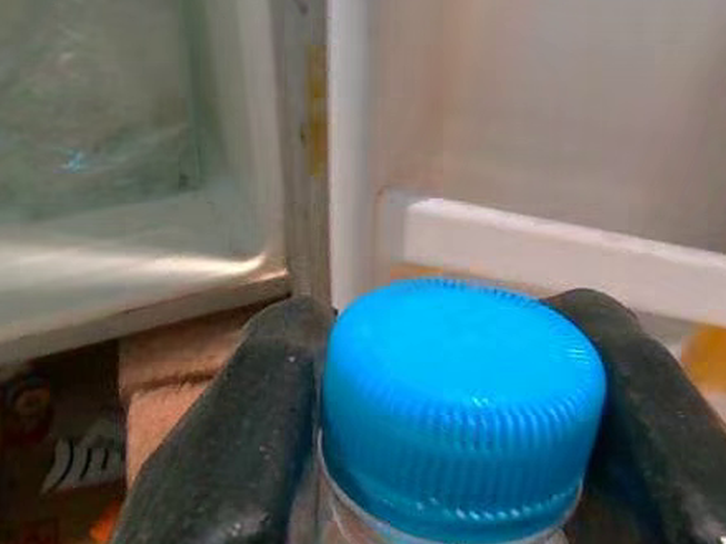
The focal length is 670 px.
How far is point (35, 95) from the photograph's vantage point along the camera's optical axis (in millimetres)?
392

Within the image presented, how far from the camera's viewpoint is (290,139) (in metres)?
0.32

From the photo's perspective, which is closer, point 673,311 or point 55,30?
point 673,311

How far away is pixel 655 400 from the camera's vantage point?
0.213 feet

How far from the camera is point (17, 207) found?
41.5 cm

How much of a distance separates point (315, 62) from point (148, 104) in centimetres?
19.6

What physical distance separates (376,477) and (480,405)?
13mm

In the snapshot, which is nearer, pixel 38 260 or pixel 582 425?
pixel 582 425

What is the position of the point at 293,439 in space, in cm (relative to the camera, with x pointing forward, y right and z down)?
(6.3, -0.7, 1.6)

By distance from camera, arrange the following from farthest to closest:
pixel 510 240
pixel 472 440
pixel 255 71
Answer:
1. pixel 255 71
2. pixel 510 240
3. pixel 472 440

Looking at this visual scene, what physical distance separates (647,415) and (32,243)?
0.40m

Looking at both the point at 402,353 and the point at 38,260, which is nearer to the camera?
the point at 402,353

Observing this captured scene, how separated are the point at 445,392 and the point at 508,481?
0.035 feet

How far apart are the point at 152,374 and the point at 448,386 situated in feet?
1.20

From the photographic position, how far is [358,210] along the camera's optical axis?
0.21 metres

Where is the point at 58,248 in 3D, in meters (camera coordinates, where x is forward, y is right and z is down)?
(0.390, -0.177, -0.013)

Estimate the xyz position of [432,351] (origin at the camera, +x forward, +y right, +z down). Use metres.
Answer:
(0.069, 0.007, 0.008)

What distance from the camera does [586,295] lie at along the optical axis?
8.6cm

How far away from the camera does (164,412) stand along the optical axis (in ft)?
1.26

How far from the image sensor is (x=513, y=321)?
75mm

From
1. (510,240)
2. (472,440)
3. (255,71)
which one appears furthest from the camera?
(255,71)

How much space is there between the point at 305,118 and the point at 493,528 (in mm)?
253

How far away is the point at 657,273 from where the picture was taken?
0.660ft
